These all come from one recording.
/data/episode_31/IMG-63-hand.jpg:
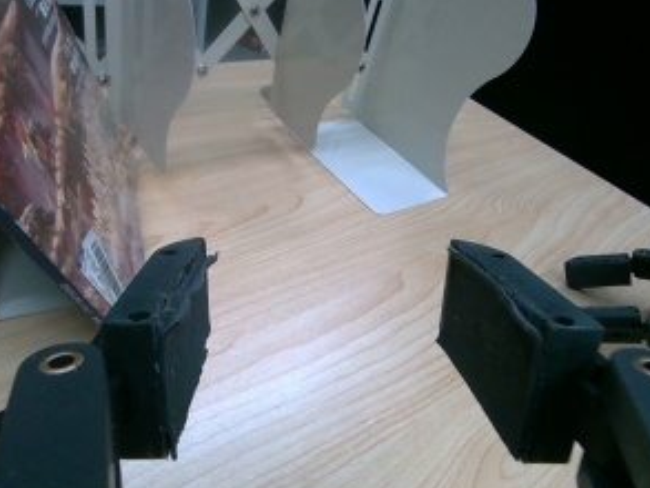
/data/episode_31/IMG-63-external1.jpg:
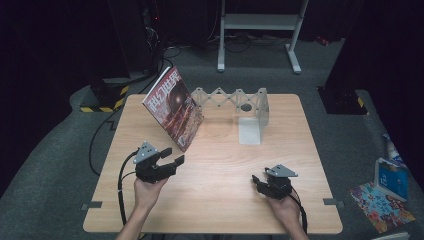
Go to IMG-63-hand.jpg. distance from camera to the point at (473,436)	0.256 m
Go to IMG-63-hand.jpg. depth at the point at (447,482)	0.233 m
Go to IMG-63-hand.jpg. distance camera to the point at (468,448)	0.250 m
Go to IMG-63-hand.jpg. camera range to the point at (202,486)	0.201 m
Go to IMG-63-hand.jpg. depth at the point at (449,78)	0.401 m
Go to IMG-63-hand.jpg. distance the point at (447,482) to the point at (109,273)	0.189 m
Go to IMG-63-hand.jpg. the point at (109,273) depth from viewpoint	0.221 m
